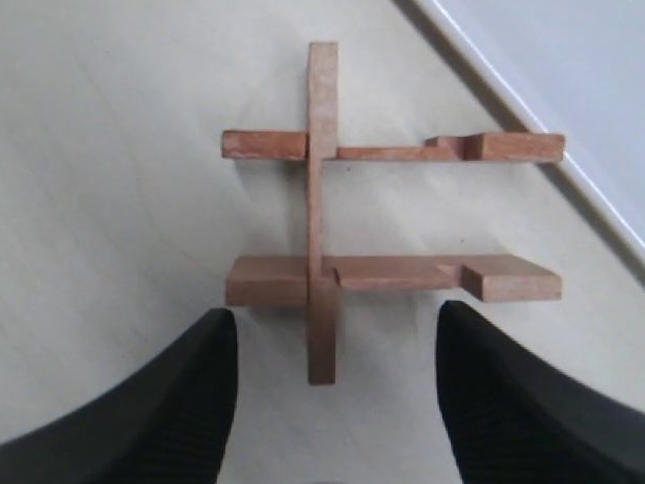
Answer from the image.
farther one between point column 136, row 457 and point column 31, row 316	Point column 31, row 316.
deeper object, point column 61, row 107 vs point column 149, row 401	Point column 61, row 107.
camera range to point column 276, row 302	11.2 cm.
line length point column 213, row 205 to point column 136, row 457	7.7 cm.
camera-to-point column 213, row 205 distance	13.0 cm.
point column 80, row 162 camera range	12.6 cm.
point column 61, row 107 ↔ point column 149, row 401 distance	8.3 cm.
